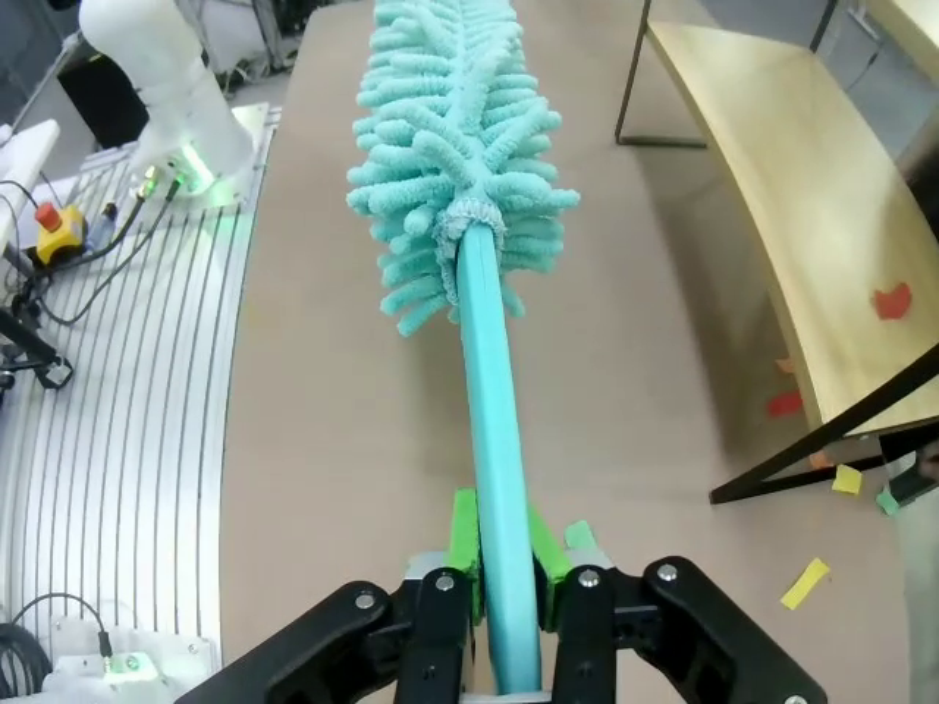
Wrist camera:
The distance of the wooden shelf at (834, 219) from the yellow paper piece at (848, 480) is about 24 cm.
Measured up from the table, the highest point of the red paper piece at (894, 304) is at 16 cm.
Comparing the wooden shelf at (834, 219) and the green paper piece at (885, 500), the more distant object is the green paper piece.
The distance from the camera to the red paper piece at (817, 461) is 40 cm.
